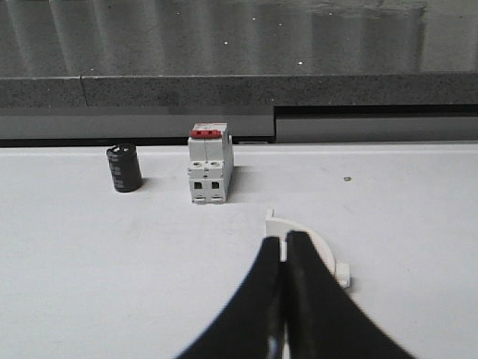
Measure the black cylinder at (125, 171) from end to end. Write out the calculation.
True size ≈ 5.1 cm
Opposite edges: (119, 145), (130, 190)
Apparent size = √((130 - 119)² + (190 - 145)²) = 46 px
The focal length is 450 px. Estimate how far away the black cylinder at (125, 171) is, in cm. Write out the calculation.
Depth = focal length × true size / apparent size = 450 × 5.1 / 46 = 49.9 cm
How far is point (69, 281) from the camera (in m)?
0.376
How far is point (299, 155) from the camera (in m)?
0.560
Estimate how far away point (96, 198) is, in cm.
48.8
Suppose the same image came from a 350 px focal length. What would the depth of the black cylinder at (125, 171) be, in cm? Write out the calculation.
Depth = focal length × true size / apparent size = 350 × 5.1 / 46 = 38.8 cm
